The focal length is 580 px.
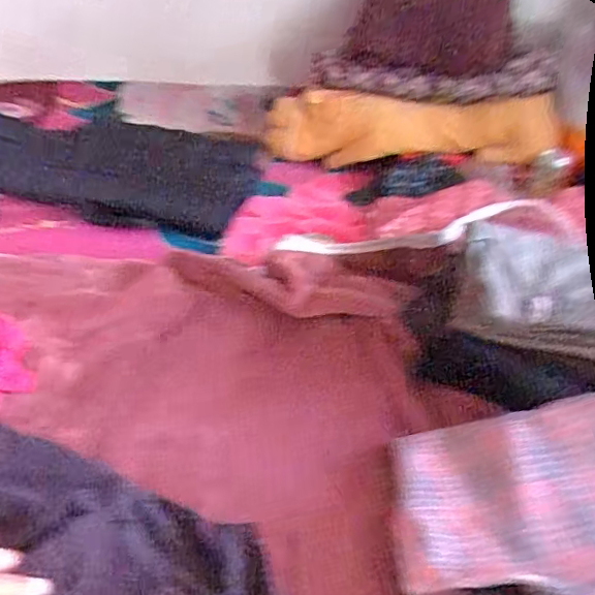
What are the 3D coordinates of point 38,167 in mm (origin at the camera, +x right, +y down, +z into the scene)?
(-512, -257, 1139)

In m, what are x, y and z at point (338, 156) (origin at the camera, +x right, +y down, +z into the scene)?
(0.097, -0.337, 1.374)

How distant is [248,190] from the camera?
1214 mm

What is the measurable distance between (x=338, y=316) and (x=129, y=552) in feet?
1.348

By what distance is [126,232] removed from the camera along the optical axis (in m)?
1.063

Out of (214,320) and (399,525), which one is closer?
(399,525)

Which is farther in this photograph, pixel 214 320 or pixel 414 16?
pixel 414 16

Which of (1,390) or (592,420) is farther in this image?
(1,390)

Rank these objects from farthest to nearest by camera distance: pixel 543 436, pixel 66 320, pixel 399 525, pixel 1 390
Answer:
pixel 66 320 > pixel 1 390 > pixel 543 436 > pixel 399 525

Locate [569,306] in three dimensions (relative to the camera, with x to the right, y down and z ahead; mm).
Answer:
(307, 10, 648)

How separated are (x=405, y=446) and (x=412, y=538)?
131mm

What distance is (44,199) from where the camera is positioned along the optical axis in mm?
1114

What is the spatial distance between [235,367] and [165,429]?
0.121 meters

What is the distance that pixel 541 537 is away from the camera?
0.517 metres

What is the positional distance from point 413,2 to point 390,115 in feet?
0.772

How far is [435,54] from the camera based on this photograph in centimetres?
124.8

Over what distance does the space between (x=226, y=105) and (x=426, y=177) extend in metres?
0.632

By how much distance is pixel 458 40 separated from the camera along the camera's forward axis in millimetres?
1233

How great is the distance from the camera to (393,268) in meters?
0.853

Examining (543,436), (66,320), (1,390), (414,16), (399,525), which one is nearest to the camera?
(399,525)

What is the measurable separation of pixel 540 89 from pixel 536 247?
27.02 inches

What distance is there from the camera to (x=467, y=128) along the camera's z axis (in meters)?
1.322

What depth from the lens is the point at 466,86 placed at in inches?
50.51
